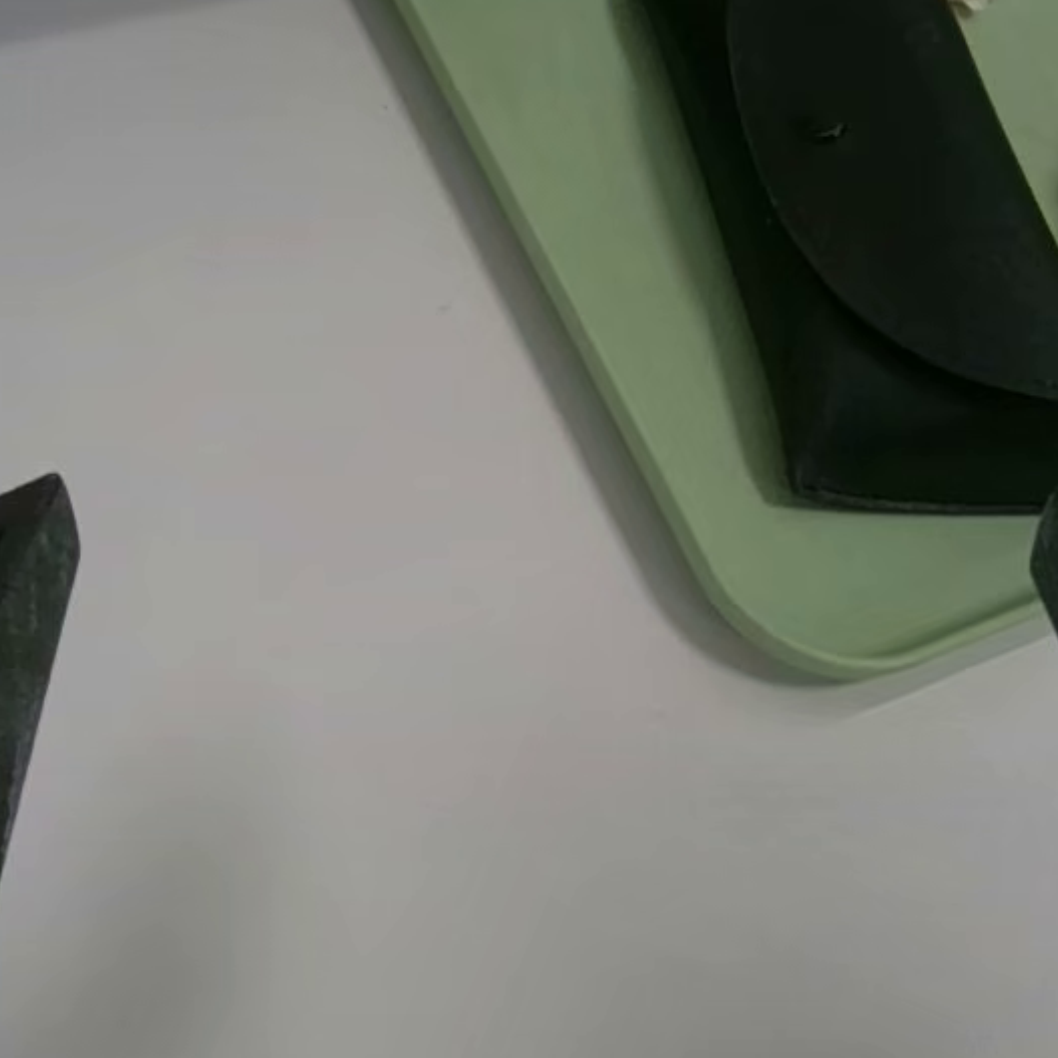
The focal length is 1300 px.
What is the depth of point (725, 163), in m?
0.307
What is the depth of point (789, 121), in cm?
29.4
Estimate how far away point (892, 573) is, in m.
0.284
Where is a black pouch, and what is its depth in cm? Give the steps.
Position in the image: (946, 382)
Edge pixels: (738, 280), (1015, 157)
Span in the image = √((1015 − 738)² + (280 − 157)²) = 303 px
Physical span ≈ 6.8 cm
Depth = focal length × physical span / span in the image = 1300 × 6.8 / 303 = 29.2 cm
